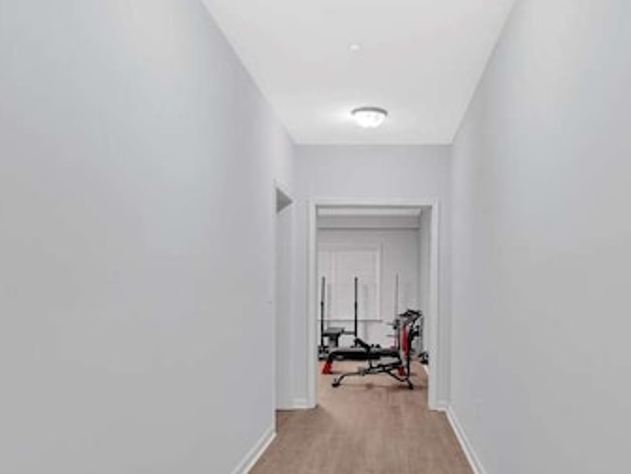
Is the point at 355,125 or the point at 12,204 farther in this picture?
the point at 355,125

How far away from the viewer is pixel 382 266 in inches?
383

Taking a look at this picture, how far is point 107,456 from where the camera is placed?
1933 mm

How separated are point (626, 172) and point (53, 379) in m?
1.68

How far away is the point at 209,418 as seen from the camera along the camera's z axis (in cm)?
297

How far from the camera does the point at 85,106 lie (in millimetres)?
1893

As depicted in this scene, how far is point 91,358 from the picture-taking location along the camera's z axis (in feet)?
6.08

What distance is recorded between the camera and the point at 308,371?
5.50 m

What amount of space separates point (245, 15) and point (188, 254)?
132 centimetres

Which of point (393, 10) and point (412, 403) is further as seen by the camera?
point (412, 403)

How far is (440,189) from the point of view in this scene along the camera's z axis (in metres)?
5.48

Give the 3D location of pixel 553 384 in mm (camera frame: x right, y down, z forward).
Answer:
(891, 551, 1963)

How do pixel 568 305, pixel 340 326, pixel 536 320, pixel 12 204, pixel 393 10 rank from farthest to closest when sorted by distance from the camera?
pixel 340 326
pixel 393 10
pixel 536 320
pixel 568 305
pixel 12 204

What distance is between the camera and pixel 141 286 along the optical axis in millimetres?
2241

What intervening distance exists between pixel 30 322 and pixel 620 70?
67.6 inches

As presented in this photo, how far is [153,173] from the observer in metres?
2.38

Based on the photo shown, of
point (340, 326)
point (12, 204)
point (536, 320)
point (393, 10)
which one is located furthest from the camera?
point (340, 326)

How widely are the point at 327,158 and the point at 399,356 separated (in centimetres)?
299

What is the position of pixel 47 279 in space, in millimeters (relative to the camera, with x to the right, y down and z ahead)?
(-737, 126, 1649)

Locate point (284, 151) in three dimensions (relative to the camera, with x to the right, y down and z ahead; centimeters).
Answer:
(-25, -74, 511)

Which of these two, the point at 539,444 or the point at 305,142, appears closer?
the point at 539,444

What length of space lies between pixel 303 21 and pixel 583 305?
2.20 meters

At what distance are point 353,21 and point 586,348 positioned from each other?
219 cm
